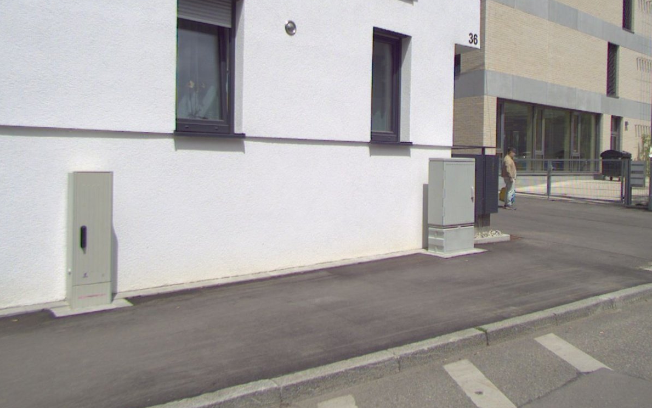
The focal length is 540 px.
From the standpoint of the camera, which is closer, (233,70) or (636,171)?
(233,70)

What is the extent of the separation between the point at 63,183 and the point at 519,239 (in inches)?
296

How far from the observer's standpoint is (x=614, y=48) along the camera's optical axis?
1076 inches

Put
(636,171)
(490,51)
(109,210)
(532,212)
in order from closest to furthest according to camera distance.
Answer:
(109,210) < (532,212) < (636,171) < (490,51)

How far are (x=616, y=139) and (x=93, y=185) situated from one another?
2954 centimetres

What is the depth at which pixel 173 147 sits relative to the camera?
5.85 metres

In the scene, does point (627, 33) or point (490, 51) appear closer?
point (490, 51)

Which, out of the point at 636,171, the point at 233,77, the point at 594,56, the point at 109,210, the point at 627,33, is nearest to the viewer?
the point at 109,210

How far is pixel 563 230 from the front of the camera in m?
11.0

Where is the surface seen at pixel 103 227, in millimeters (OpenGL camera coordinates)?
(-2080, -202, -5163)

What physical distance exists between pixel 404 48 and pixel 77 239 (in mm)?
5320

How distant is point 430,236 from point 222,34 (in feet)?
13.8

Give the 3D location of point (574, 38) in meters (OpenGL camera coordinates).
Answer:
(11.35, 7.29, -24.28)

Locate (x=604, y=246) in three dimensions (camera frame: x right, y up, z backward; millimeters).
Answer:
(4601, -675, -9004)

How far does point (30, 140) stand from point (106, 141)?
672 millimetres

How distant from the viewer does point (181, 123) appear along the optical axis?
606 centimetres

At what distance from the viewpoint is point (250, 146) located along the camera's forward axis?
6.41 meters

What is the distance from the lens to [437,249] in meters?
8.18

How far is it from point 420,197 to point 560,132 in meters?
23.4

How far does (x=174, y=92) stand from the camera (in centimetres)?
579

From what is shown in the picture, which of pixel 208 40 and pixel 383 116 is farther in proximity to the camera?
pixel 383 116

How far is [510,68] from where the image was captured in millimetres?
21231

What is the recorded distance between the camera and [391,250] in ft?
26.3
